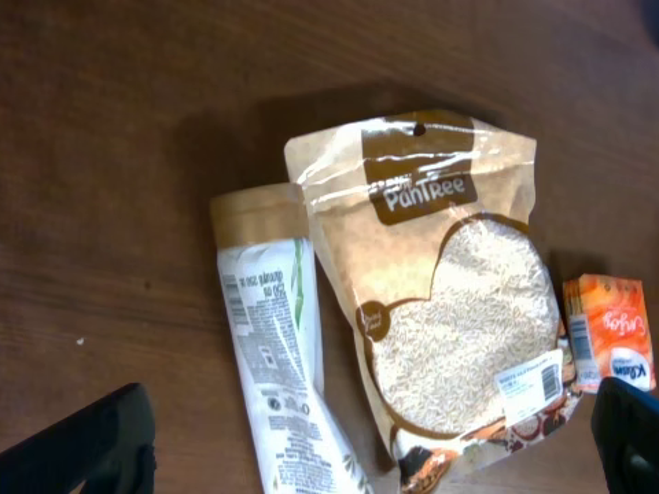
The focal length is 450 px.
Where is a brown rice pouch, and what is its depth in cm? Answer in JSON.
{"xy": [416, 179], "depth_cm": 27.1}
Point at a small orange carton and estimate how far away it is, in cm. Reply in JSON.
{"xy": [604, 306], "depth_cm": 29.6}
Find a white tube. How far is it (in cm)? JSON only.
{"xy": [309, 464], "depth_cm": 22.9}
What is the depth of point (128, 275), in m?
0.24
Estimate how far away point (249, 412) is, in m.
0.24
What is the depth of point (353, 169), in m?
0.26
